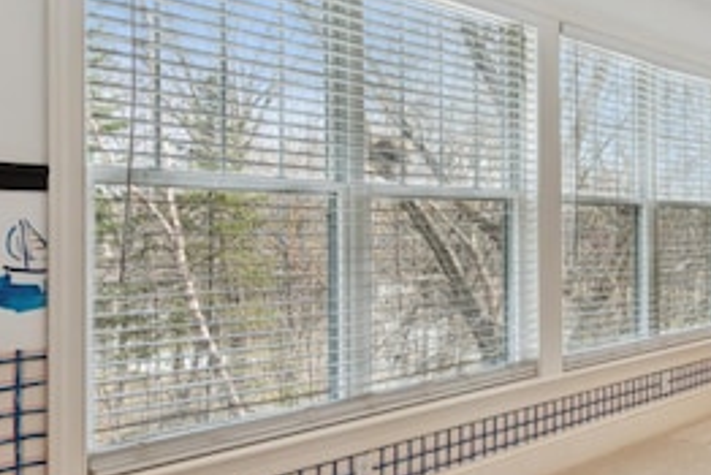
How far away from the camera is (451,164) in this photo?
3028 millimetres

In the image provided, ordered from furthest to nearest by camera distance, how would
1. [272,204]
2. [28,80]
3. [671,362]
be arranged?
[671,362], [272,204], [28,80]

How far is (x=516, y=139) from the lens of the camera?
3.27 metres

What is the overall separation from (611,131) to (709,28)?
47.1 inches

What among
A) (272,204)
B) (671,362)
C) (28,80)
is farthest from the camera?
(671,362)

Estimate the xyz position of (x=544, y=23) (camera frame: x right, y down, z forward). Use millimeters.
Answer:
(866, -978, 3318)

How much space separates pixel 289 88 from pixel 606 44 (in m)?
1.84

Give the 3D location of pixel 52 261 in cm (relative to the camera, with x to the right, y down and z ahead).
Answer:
(-75, 6, 220)

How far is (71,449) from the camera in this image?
223 cm

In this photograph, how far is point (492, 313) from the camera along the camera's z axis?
3.21 metres

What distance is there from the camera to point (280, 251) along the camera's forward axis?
2625 millimetres

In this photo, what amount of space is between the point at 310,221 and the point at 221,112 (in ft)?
1.52

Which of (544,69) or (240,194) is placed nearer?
(240,194)

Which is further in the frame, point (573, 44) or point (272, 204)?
point (573, 44)

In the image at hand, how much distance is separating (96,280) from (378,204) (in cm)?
97

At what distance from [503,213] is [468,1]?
90cm

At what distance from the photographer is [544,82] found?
3330 millimetres

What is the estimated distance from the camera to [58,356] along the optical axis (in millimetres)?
2203

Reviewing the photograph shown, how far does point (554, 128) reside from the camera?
3373 mm

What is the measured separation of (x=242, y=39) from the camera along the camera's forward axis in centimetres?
252

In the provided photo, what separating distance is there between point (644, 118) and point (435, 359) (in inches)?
76.3

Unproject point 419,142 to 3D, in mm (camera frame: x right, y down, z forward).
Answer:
(265, -367, 2930)

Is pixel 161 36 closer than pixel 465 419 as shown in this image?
Yes
